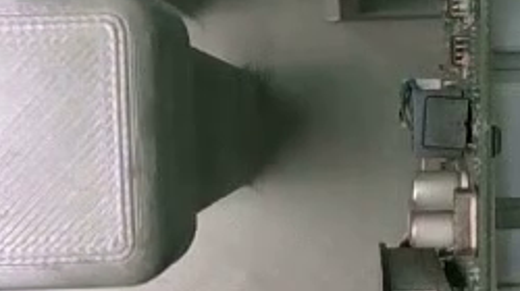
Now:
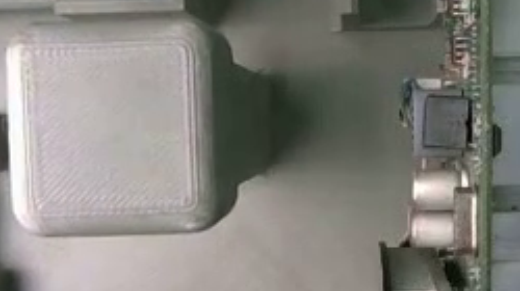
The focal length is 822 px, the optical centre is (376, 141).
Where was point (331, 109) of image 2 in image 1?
[328, 110]
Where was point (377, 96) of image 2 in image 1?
[380, 96]
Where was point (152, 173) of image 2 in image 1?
[68, 204]
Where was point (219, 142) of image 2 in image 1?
[166, 159]
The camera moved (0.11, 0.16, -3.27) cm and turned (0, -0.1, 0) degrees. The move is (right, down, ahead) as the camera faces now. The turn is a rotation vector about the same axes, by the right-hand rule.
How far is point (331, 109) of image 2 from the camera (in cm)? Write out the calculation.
In image 1: (328, 110)
Lens distortion: small
Corrected for the turn = (328, 110) rotated by (0, 0.1, 0) degrees = (329, 110)
Disparity in x = 329 - 331 = -2 px, too small to triangulate
Estimated depth ≈ 24.8 cm
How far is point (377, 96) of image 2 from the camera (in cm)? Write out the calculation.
In image 1: (380, 96)
Lens distortion: small
Corrected for the turn = (380, 96) rotated by (0, 0.1, 0) degrees = (381, 96)
Disparity in x = 381 - 377 = 4 px, too small to triangulate
Estimated depth ≈ 24.9 cm
